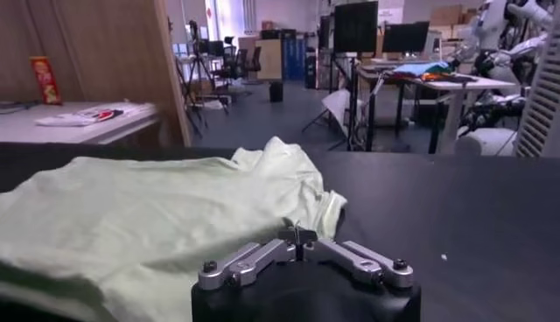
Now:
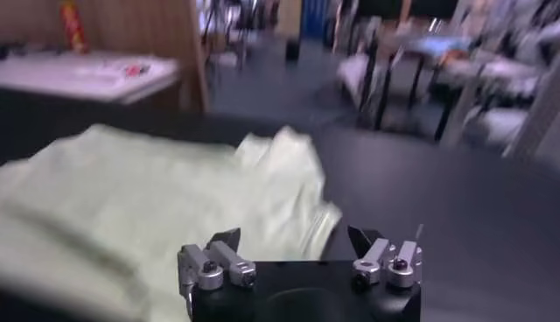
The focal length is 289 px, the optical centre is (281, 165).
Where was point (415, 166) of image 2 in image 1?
[421, 180]
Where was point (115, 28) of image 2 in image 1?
[92, 79]
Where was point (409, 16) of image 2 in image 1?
[383, 51]
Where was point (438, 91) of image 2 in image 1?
[422, 117]
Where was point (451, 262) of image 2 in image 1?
[500, 294]
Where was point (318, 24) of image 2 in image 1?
[298, 68]
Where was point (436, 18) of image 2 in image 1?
[408, 51]
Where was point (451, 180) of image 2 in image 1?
[467, 191]
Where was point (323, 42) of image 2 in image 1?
[305, 84]
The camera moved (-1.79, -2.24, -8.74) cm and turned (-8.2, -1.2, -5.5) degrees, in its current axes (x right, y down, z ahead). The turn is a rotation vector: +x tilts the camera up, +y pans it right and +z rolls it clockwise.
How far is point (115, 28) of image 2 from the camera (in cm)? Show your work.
Same point in image 1: (92, 79)
Lens distortion: small
With the camera's turn undone = (92, 79) rotated by (8.2, 1.2, 5.5) degrees = (101, 14)
Disparity in x = 101 - 115 = -14 px
Pixels from centre = 101 - 281 = -180 px
Depth = (focal length · move right - pixels from centre · move ahead) / disparity = (289 · (-1.79) - (-180) · (-8.74)) / (-14) = (-517.31 - 1573.2) / (-14) = -2090.51 / (-14) = 149.3 cm
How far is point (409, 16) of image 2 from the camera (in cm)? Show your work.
Same point in image 1: (383, 51)
Lens distortion: small
With the camera's turn undone = (383, 51) rotated by (8.2, 1.2, 5.5) degrees = (411, 11)
Disparity in y = 11 - 16 = -5 px, too small to triangulate
Depth by eye ≈ 344.3 cm
